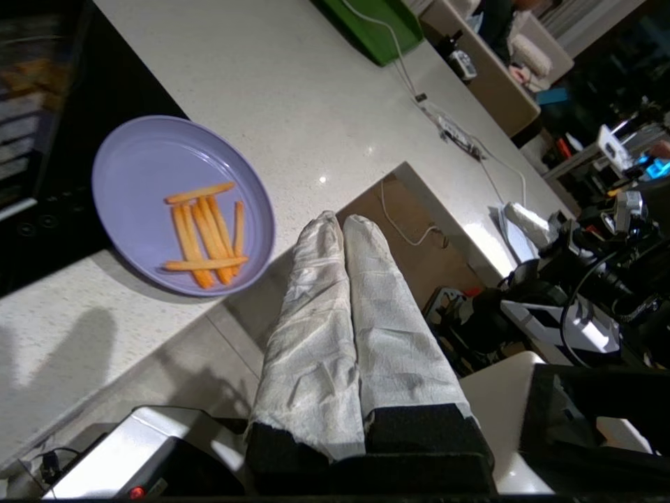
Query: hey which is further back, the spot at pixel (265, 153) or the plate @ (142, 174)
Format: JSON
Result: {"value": "spot at pixel (265, 153)"}
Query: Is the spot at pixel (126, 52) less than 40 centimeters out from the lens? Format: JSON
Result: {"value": false}
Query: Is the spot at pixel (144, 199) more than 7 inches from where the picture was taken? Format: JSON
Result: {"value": true}
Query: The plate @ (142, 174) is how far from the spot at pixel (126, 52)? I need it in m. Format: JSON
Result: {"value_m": 0.181}
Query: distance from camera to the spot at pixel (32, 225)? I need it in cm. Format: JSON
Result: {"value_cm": 34.9}
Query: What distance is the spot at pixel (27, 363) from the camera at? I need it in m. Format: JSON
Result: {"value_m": 0.306}
